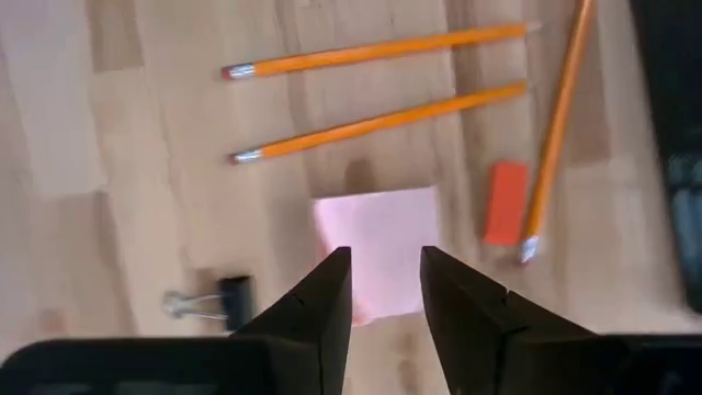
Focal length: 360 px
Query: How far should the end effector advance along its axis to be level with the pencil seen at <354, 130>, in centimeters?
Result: About 11.5 centimeters, forward only.
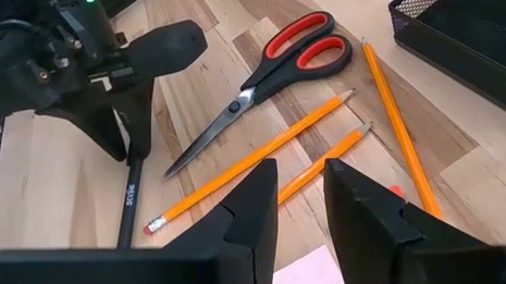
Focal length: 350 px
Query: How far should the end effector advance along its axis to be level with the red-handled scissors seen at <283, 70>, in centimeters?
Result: About 19.3 centimeters, forward only.
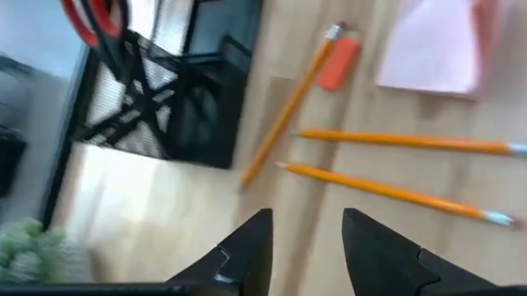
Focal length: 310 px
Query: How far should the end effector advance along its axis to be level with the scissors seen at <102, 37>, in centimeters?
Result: About 17.8 centimeters, forward only.
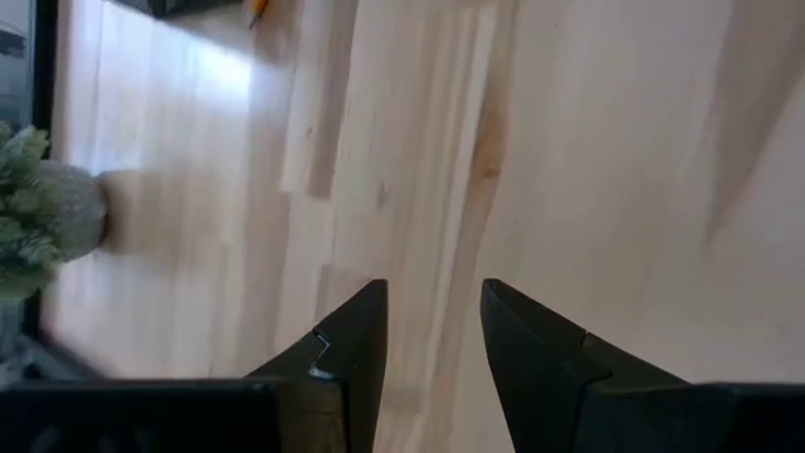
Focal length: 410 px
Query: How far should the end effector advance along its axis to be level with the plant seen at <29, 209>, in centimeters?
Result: About 19.9 centimeters, forward only.
